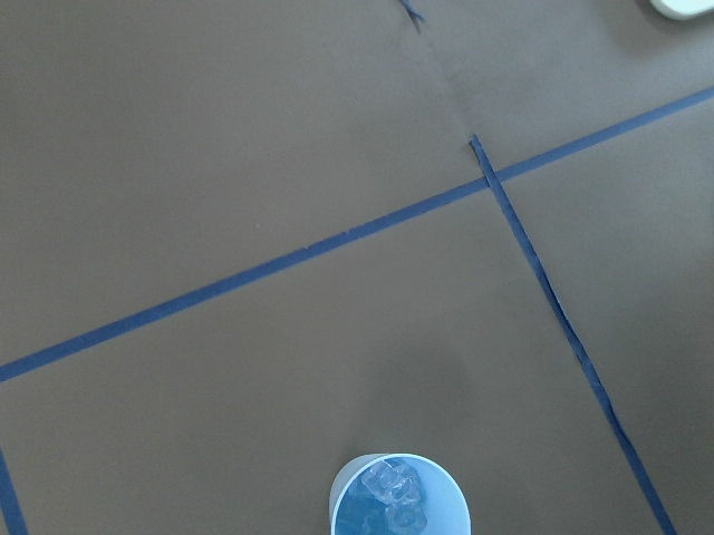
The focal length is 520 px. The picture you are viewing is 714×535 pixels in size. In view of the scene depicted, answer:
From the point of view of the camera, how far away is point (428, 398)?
0.38 m

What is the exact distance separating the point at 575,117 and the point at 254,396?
1.174 feet

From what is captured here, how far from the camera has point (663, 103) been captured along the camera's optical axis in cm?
47.9

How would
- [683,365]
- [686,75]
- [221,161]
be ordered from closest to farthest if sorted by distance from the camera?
[221,161]
[683,365]
[686,75]

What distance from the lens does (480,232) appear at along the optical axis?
417 mm

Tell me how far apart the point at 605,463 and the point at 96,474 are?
0.36 metres

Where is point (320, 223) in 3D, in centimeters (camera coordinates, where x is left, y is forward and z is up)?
(2.8, 39.5, 3.6)

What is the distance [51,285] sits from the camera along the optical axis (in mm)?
351

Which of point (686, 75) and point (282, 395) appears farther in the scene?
point (686, 75)

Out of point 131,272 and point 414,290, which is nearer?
point 131,272

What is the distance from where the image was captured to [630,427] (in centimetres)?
40.2

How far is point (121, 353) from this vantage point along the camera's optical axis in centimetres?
34.9

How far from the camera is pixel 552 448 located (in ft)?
1.27

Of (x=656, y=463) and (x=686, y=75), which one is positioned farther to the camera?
(x=686, y=75)

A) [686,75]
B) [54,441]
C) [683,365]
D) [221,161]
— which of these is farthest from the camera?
[686,75]

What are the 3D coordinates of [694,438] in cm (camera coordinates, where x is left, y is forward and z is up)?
(-26.7, 41.0, -13.4)

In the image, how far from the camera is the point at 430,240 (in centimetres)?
40.7

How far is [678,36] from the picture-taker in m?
0.50

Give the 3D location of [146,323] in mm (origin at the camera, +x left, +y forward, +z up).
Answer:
(145, 357, -37)

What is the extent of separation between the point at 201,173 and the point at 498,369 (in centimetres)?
26.8

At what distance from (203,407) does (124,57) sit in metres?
0.27

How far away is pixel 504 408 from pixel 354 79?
28.6 centimetres

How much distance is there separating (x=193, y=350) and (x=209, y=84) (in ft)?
0.67
